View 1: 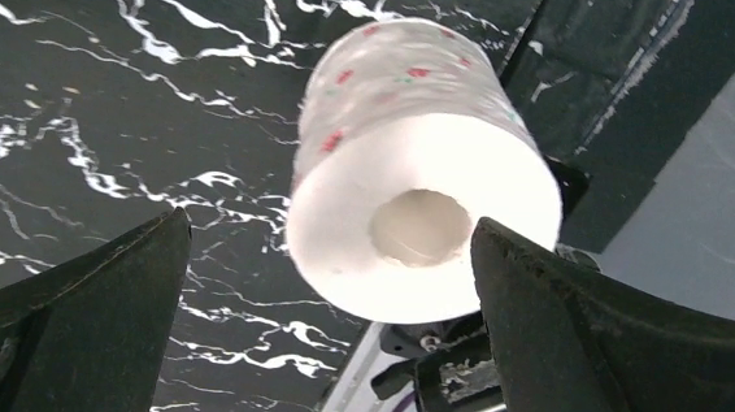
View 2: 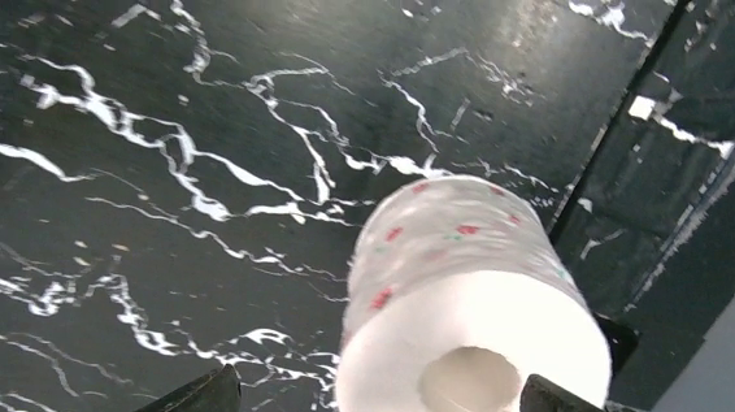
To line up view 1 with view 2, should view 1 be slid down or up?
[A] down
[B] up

[A]

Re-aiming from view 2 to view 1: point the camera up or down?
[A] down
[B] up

[A]

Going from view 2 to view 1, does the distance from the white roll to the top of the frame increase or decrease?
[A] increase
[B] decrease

[B]

